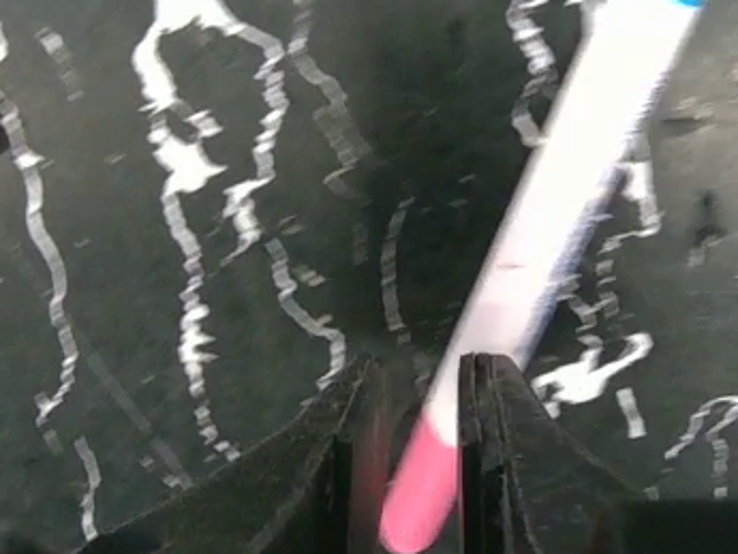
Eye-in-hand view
Pixel [715, 161] sits 147 mm from the camera.
When pixel [523, 217] and pixel [65, 330] are compared by camera distance, the farther is pixel [65, 330].
Relative to the camera, pixel [392, 328] sits at a depth of 173 mm.
The camera is separated from pixel [448, 112] by 152 mm.
From the viewpoint of this photo, pixel [422, 242] is 164 mm away.
From where the picture was taken, pixel [82, 69] is about 161 mm away.
